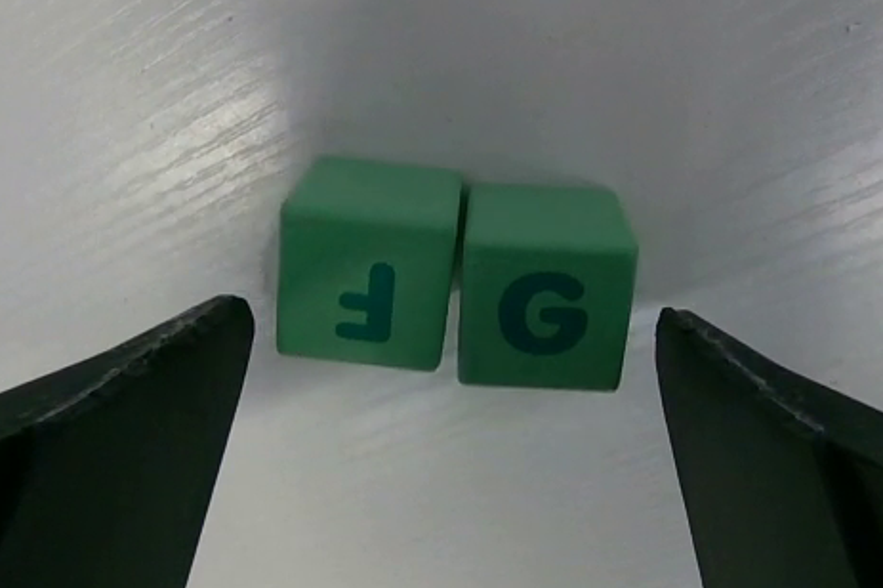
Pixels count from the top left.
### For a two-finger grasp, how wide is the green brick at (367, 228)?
It's about 28 mm across.

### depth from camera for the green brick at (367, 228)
I'd say 122 mm.

